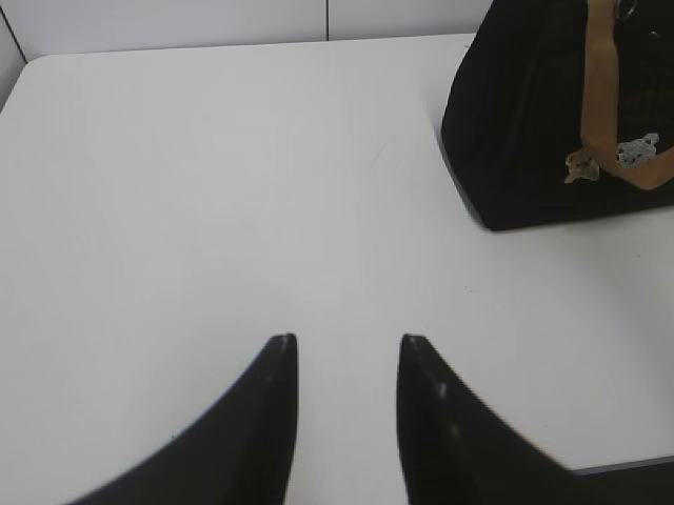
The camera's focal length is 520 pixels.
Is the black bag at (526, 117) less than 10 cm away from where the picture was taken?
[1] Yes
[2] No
[2]
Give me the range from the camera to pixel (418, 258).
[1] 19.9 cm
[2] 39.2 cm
[2]
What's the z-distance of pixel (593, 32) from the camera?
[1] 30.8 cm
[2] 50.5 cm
[1]
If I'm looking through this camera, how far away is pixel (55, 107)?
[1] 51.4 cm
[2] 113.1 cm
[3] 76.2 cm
[1]
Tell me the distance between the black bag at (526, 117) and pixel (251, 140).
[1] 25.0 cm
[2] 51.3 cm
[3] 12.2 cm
[1]
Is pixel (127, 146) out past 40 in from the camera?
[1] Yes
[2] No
[2]
